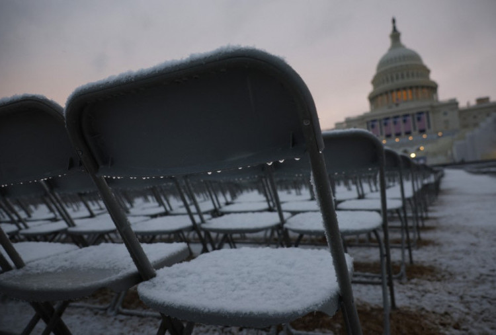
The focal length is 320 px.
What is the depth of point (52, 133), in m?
0.736
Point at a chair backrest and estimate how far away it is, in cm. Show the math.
Position in the image: (200, 129)
Edge pixels: (65, 111), (321, 145)
Size in pixels = sqrt((321 - 65)^2 + (145 - 111)^2) = 258 px
Physical size: about 48.4 cm
Distance from the camera = focal length * physical size / size in pixels = 320 * 48.4 / 258 = 60.0 cm
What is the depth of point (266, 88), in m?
0.547
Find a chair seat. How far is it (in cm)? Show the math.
Position in the image: (247, 285)
Edge pixels: (139, 293), (352, 269)
Size in pixels = sqrt((352 - 139)^2 + (293 - 269)^2) = 214 px
Physical size: about 44.7 cm
Distance from the camera = focal length * physical size / size in pixels = 320 * 44.7 / 214 = 66.8 cm
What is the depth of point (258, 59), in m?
0.500
